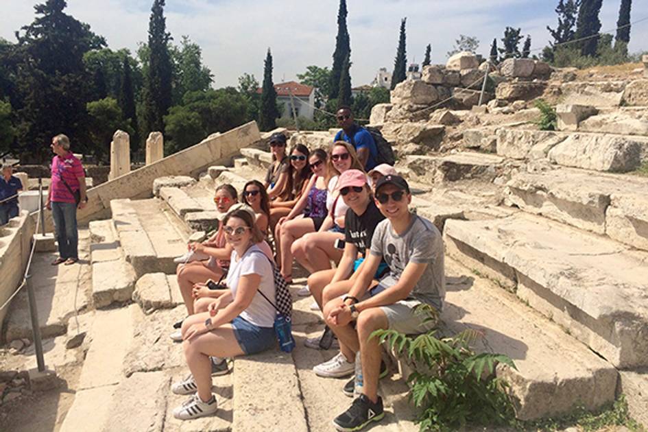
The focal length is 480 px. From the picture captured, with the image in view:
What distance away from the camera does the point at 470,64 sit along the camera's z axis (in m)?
12.9

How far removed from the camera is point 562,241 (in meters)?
3.85

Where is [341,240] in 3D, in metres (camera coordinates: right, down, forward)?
(0.14, 0.19, 3.88)

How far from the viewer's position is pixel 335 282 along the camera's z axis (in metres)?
3.25

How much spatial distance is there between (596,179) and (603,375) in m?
2.72

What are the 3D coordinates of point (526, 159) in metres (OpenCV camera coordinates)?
(2.66, -0.74, 6.37)

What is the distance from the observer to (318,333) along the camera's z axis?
376 centimetres

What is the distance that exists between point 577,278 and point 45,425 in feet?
13.4

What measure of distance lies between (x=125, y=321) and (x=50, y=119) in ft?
100

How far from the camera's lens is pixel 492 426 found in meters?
2.37

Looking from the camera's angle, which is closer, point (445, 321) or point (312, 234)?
point (445, 321)

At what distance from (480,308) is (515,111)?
7357mm

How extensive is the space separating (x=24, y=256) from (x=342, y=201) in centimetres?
617

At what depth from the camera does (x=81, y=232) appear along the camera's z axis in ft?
31.3

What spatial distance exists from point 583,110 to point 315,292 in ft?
17.5

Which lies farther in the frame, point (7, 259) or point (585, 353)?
point (7, 259)

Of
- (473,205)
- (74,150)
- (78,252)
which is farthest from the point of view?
(74,150)

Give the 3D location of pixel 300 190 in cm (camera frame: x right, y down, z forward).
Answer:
(-25, -27, 517)

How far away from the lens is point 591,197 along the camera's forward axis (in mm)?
3918

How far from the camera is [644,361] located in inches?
98.0

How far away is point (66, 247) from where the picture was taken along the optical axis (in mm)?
7141

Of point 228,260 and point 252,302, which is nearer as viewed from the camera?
point 252,302

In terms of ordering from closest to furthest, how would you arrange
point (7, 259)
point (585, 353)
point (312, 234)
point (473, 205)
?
point (585, 353), point (312, 234), point (473, 205), point (7, 259)
